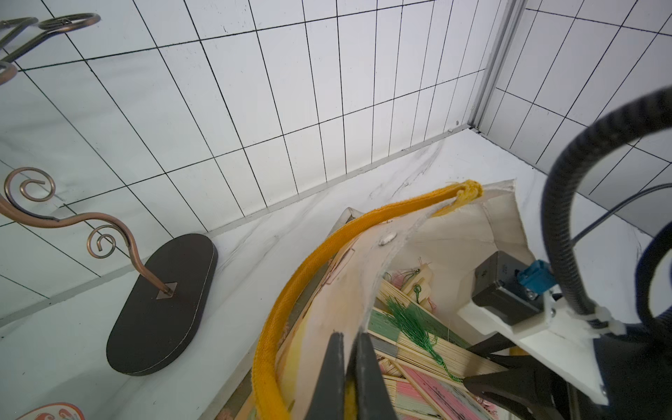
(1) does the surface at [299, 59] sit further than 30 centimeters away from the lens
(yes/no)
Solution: yes
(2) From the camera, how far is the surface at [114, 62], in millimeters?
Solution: 287 millimeters from the camera.
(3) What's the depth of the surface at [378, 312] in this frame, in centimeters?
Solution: Around 28.6 centimeters.
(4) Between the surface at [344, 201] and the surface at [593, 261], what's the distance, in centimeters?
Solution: The distance is about 46.1 centimeters.
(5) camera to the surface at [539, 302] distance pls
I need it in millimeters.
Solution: 138 millimeters, roughly.
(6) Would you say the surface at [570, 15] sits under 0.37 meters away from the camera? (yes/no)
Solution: no
